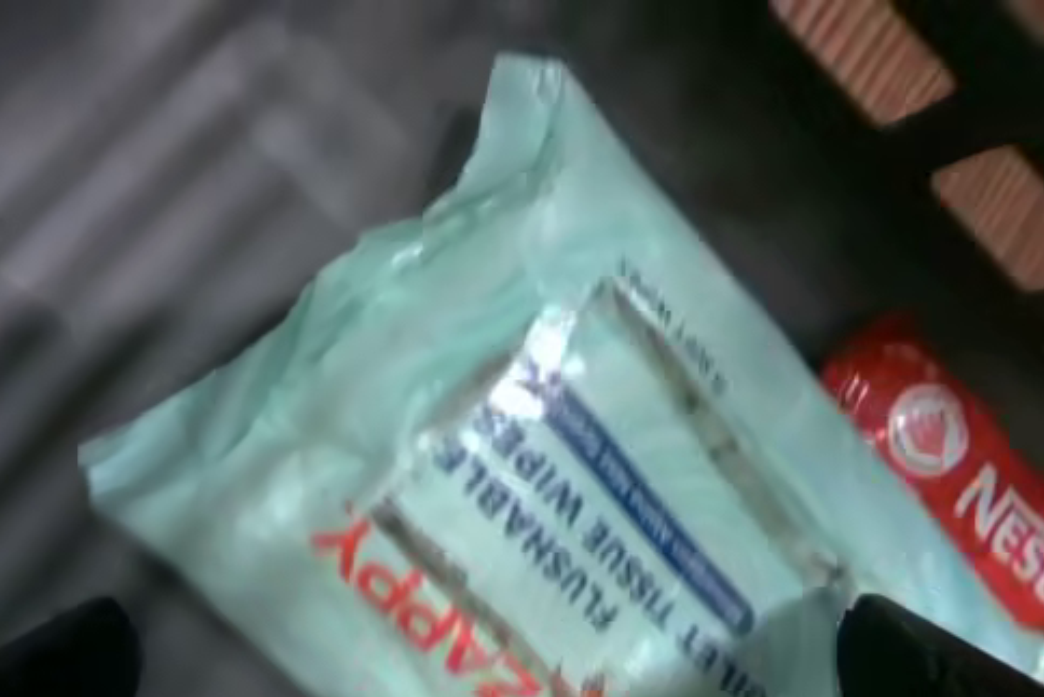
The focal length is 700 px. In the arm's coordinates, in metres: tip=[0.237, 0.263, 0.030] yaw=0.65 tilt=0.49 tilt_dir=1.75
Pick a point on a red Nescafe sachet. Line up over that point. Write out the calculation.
Red Nescafe sachet: at (1010, 518)
Going straight down, the gripper lands at: (488, 637)
Offset right in the picture ≈ 0.092 m
Offset up in the picture ≈ 0.012 m
Picture right, in the arm's axes = (cos(yaw), sin(yaw)) = (cos(0.65), sin(0.65)) = (0.796, 0.605)
Picture up, in the arm's axes = (-sin(yaw), cos(yaw)) = (-0.605, 0.796)
Move = offset right * picture right + offset up * picture up = 0.092 * (0.796, 0.605) + 0.012 * (-0.605, 0.796) = (0.066, 0.065) m
Goal = tip + move = (0.237, 0.263) + (0.066, 0.065) = (0.303, 0.328) m
Length of the move = sqrt(0.066^2 + 0.065^2) = 0.093 m
Lined up before moving (within 0.02 m)? 0.093 >= 0.02, so no
